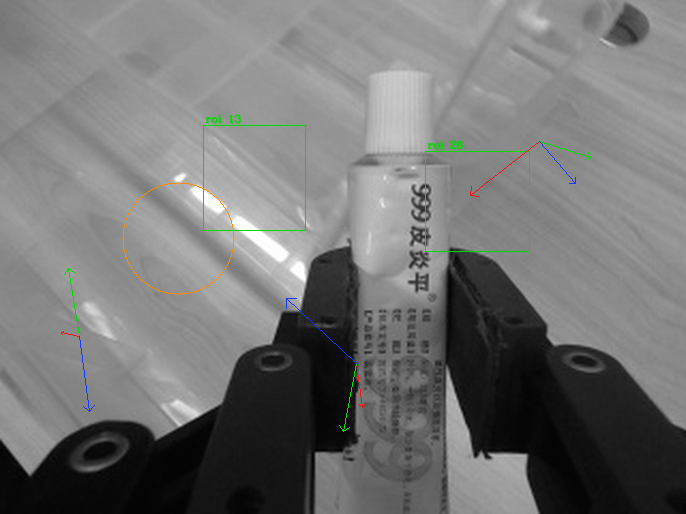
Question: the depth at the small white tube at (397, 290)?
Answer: Roughly 3.7 inches.

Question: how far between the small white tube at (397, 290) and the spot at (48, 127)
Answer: roughly 14.8 inches

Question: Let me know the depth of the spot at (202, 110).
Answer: Estimated at 14.3 inches.

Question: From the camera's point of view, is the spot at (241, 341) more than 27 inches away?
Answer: No.

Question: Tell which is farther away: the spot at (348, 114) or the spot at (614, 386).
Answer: That would be the spot at (348, 114).

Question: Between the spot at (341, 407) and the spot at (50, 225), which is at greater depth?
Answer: I think the spot at (50, 225).

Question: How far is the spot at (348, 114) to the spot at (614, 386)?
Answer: Close to 12.5 inches.

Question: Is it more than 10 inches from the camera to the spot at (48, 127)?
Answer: Yes.

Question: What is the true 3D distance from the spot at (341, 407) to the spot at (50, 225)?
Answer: Close to 12.9 inches.

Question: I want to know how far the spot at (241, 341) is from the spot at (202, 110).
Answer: About 7.3 inches.

